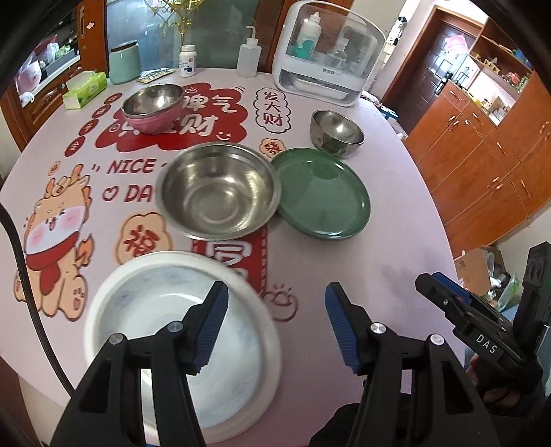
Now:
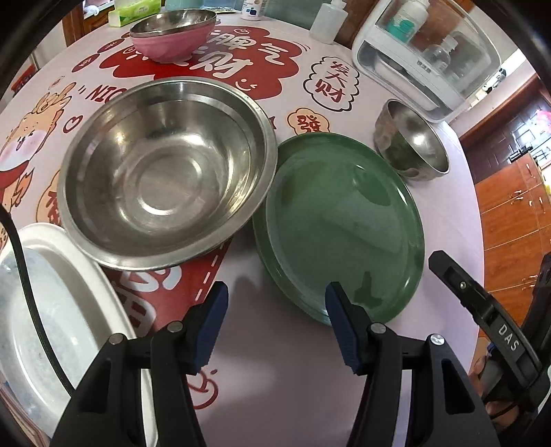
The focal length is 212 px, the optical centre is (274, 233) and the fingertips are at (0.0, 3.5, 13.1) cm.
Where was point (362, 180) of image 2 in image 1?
[315, 168]
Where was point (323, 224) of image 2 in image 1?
[305, 199]
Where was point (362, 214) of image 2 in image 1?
[322, 186]
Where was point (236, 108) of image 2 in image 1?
[241, 154]
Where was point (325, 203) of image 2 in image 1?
[301, 189]
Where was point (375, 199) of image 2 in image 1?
[327, 176]
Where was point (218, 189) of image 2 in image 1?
[249, 200]
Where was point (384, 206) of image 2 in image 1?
[334, 178]
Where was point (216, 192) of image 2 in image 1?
[249, 201]
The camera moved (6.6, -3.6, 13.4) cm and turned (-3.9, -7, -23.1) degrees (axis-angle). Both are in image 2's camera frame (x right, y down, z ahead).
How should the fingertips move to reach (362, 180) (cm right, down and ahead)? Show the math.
In image 1: (315, 168)
Lens distortion: small
Corrected for the turn = (315, 168) rotated by (3.9, 7, 23.1) degrees = (370, 178)
Parallax in x = 370 - 362 = 8 px, too small to triangulate
Depth ≈ 18.7 cm
Right of the camera ≈ 8.5 cm
Down from the camera ≈ -5.1 cm
From the fingertips = (right, down, depth) - fingertips = (8.5, -5.1, 18.7) - (0.0, 3.5, 13.1) = (8.5, -8.6, 5.6) cm
Is that point where the fingertips would close? no
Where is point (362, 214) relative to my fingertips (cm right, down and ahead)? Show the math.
In image 1: (322, 186)
Lens distortion: small
Corrected for the turn = (322, 186) rotated by (3.9, 7, 23.1) degrees = (369, 198)
Parallax in y = 198 - 214 = -16 px
Pixels from centre = 198 - 233 = -35 px
Depth = (focal length * move down - pixels from centre * move ahead) / parallax = (212 * (-3.6) - (-35) * 13.4) / (-16) = (-763.2 - (-469)) / (-16) = -294.2 / (-16) = 18.4 cm
Right of the camera ≈ 8.2 cm
Down from the camera ≈ -1.8 cm
From the fingertips = (right, down, depth) - fingertips = (8.2, -1.8, 18.4) - (0.0, 3.5, 13.1) = (8.2, -5.3, 5.3) cm
Is that point where the fingertips would close? no
